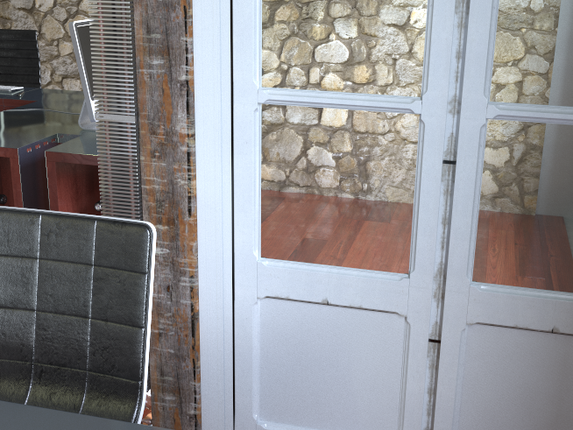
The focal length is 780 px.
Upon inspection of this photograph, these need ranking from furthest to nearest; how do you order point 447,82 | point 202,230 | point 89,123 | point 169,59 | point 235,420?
point 89,123 > point 235,420 > point 202,230 > point 169,59 > point 447,82

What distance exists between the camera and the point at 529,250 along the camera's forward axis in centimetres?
185

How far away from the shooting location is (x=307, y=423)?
217 centimetres

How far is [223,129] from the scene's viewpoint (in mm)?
1953

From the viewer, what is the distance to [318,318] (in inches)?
81.3

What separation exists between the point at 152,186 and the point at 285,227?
365mm

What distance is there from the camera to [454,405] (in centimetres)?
202

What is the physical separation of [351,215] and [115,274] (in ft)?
1.95

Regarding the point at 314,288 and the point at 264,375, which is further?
the point at 264,375

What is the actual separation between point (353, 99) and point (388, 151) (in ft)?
0.50

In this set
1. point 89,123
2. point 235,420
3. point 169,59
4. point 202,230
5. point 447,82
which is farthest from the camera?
point 89,123

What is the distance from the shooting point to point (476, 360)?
1981 mm

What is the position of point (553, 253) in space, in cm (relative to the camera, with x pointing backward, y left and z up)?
(-184, -64, -9)

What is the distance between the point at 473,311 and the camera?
6.31 ft

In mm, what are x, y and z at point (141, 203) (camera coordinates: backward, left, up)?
(-2075, 385, 30)

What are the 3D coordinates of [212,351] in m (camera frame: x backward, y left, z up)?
(-2.16, 0.21, -0.38)

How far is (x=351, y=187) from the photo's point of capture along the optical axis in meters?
1.93

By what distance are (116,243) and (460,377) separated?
94 cm

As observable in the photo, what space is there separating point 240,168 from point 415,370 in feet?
2.27

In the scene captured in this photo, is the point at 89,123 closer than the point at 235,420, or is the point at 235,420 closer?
the point at 235,420

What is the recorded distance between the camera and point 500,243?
187 cm

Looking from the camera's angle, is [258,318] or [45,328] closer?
[45,328]

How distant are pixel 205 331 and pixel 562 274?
0.95m
